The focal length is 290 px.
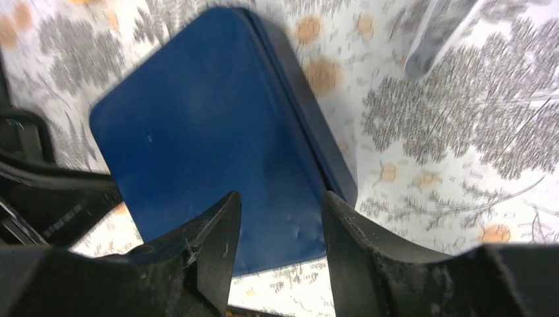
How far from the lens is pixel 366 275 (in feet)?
0.224

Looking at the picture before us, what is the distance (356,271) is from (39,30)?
0.441 meters

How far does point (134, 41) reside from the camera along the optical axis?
0.960 feet

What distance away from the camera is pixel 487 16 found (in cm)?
19.2

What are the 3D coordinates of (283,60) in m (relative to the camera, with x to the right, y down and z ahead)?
(0.001, -0.071, 0.200)

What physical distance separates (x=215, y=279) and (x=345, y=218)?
0.048 m

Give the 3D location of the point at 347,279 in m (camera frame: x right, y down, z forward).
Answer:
(0.020, 0.037, 0.089)

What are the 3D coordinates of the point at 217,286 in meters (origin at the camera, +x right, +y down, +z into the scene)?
(-0.022, 0.042, 0.095)

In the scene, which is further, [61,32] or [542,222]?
[61,32]

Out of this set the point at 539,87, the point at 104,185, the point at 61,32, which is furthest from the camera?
the point at 61,32

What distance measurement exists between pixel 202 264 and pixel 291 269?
22.9 centimetres

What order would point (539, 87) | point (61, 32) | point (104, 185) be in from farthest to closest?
point (61, 32) > point (104, 185) > point (539, 87)

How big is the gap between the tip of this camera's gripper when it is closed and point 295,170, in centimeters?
4.2

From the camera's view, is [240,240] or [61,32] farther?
[61,32]

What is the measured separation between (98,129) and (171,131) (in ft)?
0.265

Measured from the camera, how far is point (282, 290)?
0.985ft

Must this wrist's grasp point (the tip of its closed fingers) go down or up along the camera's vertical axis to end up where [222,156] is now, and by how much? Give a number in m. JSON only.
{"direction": "up", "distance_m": 0.022}

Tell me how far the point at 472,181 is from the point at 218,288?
209 mm

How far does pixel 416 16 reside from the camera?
0.206 meters

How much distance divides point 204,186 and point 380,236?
16.5 cm

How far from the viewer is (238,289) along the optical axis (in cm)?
32.0

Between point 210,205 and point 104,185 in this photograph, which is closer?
point 210,205

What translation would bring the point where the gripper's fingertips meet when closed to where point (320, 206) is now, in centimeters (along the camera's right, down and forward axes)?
(2.5, 1.1, 3.6)

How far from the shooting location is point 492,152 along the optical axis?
0.209 metres

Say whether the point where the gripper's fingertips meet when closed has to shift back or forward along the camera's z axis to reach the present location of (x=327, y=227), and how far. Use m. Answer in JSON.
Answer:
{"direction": "back", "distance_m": 0.024}

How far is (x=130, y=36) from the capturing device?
293 millimetres

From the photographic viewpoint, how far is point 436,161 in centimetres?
22.3
